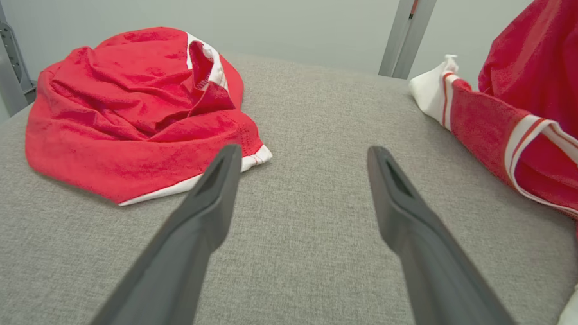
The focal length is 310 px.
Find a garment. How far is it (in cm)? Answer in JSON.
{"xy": [136, 115], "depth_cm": 26.2}
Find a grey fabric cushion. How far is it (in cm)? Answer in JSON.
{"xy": [10, 247], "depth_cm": 18.7}
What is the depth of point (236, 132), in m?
0.248
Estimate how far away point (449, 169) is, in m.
0.288
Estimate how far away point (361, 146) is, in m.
0.299
